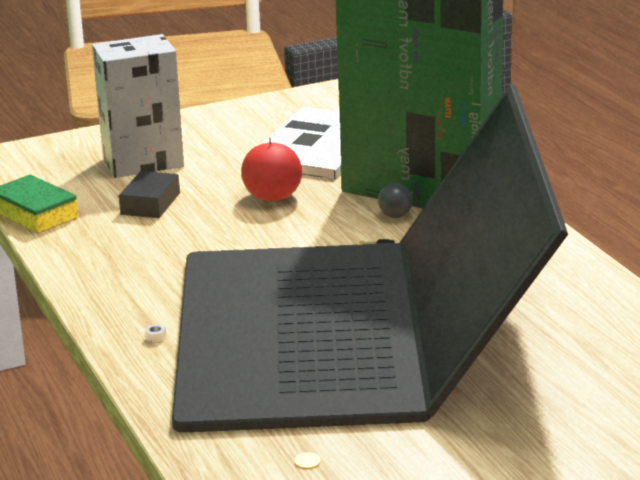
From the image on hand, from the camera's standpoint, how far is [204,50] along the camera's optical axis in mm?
3667

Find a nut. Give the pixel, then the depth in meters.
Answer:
(155, 333), 1.754 meters

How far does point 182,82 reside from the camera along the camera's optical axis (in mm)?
3503

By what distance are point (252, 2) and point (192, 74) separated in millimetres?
276

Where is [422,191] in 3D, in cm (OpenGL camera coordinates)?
(11.8, 5.6, -200.9)

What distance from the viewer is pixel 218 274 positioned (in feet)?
6.11

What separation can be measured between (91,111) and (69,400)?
56.0 cm

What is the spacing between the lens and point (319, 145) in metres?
2.16

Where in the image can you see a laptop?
(370, 302)

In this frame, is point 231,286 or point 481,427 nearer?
point 481,427

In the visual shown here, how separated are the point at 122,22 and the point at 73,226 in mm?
3321

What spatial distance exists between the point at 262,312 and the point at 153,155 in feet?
1.37

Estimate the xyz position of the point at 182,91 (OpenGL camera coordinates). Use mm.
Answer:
(-273, 295, -3458)

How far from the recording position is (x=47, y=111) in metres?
4.62

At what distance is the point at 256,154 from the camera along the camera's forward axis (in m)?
2.02

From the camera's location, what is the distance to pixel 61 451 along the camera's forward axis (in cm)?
314.2

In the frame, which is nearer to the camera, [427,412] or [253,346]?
[427,412]

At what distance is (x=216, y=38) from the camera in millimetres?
3731

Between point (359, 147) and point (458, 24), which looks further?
point (359, 147)
